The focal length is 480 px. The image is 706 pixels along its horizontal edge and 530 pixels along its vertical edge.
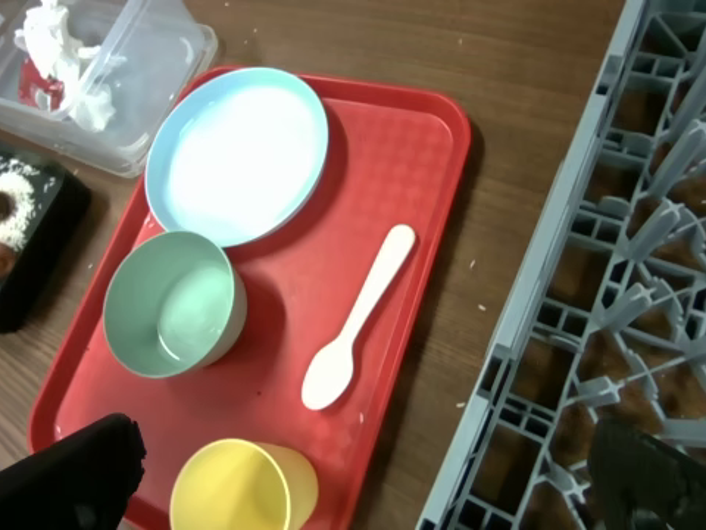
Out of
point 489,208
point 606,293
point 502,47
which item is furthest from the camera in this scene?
point 502,47

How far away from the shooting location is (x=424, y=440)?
33.8 centimetres

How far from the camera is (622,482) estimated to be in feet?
0.271

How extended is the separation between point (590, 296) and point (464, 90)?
0.682 feet

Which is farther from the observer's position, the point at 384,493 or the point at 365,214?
the point at 365,214

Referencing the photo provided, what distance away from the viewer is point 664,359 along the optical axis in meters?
0.305

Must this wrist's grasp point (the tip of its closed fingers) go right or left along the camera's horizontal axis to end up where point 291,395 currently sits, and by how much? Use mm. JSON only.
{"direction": "left", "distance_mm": 49}

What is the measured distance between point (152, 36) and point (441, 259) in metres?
0.339

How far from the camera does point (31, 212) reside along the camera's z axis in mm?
512

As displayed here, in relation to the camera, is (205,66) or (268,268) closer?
(268,268)

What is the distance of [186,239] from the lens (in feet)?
1.302

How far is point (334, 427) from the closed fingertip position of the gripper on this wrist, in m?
0.276

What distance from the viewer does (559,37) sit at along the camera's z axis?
0.410 metres

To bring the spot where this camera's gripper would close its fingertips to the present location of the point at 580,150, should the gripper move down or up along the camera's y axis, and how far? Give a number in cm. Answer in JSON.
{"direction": "up", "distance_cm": 10.0}

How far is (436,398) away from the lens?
34.5 cm

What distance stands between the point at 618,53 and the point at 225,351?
34.4 cm

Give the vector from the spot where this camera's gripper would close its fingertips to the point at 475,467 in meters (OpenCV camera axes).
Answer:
(0.076, 0.093, 0.203)

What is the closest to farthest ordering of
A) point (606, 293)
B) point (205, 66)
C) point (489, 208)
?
1. point (606, 293)
2. point (489, 208)
3. point (205, 66)

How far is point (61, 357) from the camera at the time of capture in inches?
16.92

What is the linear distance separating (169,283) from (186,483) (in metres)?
0.188

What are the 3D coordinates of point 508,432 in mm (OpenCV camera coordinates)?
(104, 112, 318)

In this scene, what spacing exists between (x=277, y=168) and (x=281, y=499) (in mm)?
276

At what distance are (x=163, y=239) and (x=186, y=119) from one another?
147 millimetres

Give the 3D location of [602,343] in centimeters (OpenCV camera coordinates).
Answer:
(16.9, 5.3, 31.9)

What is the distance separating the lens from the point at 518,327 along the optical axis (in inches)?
9.92

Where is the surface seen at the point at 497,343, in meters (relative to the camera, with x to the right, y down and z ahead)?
(0.077, 0.042, 0.250)

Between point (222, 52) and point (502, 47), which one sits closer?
point (502, 47)
